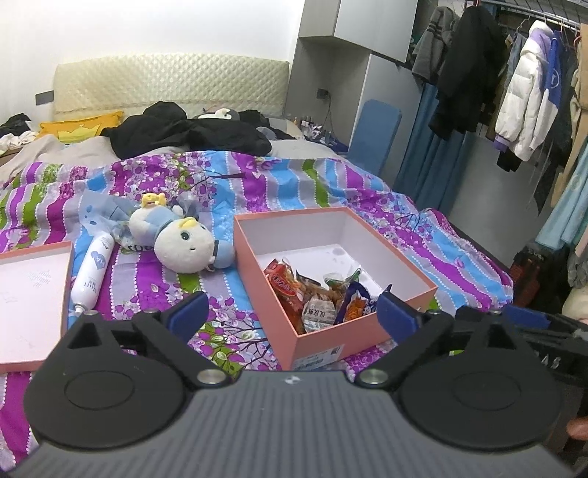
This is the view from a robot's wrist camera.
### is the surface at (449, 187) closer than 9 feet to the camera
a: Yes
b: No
a

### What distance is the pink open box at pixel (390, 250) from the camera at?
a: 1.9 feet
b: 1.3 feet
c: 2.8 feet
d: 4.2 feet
a

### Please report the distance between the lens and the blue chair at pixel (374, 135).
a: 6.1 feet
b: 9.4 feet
a

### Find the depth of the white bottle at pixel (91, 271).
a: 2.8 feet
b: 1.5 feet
b

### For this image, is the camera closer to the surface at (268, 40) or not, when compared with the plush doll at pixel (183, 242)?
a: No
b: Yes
a

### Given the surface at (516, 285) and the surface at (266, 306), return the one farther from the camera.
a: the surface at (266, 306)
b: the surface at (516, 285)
b

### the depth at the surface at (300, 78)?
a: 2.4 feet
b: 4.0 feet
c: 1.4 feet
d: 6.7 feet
d

